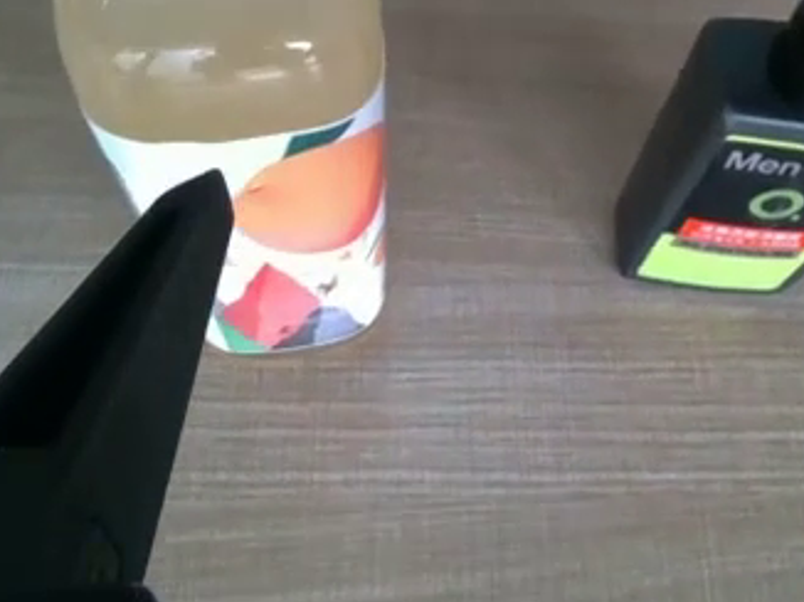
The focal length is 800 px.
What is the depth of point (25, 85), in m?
0.298
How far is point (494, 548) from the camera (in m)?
0.248
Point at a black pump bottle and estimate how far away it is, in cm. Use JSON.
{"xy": [763, 127], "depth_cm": 20.7}
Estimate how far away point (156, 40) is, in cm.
15.1
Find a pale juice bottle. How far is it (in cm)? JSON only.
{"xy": [225, 114], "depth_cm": 16.2}
